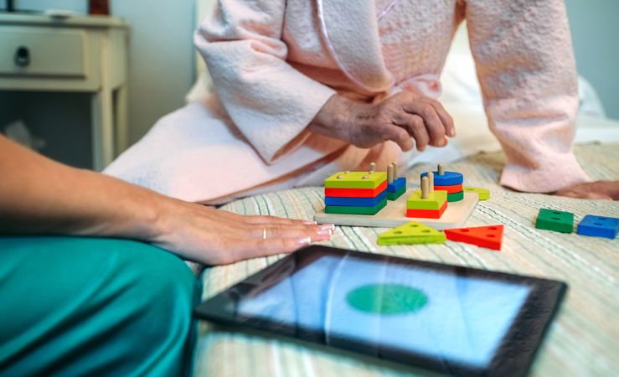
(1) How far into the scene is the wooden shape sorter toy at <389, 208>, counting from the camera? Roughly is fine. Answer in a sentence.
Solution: It's 1098 mm away.
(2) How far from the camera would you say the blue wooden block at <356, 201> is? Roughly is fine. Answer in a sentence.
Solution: It's roughly 1070 mm from the lens.
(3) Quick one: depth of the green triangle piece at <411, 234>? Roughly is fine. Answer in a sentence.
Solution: It's 985 mm away.
